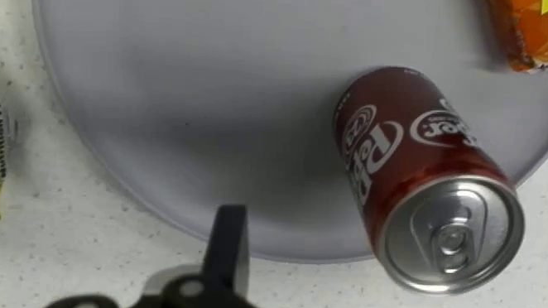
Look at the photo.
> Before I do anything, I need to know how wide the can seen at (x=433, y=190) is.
Roughly 5.3 centimetres
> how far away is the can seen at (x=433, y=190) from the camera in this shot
Roughly 20.9 centimetres
